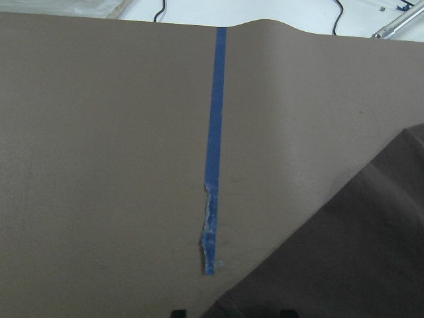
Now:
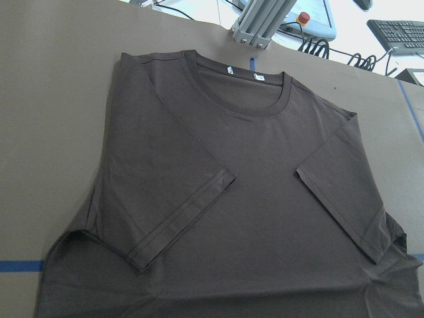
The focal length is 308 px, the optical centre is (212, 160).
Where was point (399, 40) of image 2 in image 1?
out of view
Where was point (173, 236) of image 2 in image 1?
out of view
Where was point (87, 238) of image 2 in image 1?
out of view
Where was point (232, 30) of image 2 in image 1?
out of view
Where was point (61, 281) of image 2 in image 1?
out of view
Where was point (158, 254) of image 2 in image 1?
out of view
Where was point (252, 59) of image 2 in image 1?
out of view
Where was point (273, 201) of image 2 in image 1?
out of view
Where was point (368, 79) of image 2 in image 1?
out of view
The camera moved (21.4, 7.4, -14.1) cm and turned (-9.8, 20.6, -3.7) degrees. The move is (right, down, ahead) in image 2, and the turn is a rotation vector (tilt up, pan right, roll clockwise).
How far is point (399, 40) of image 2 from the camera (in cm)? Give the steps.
In image 1: out of view, so can't triangulate
Depth ≈ 98.3 cm
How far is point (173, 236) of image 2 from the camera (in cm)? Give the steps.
In image 1: out of view, so can't triangulate
Depth ≈ 34.8 cm
